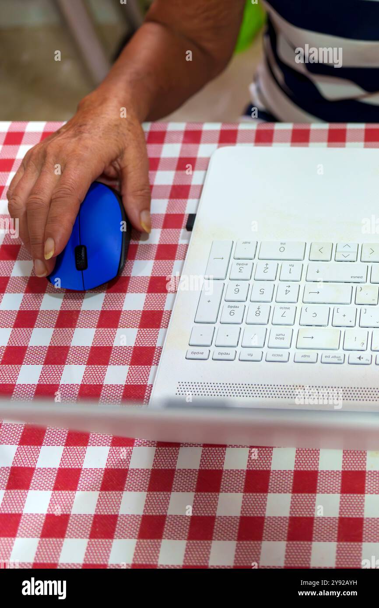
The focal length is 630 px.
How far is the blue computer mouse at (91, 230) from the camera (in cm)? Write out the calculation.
Endpoints: (113, 189), (67, 290)
True size ~ 12.5 cm
Size in the image = sqrt((113 - 67)**2 + (290 - 189)**2) = 111 px
Depth = focal length * true size / size in the image = 630 * 12.5 / 111 = 70.9 cm
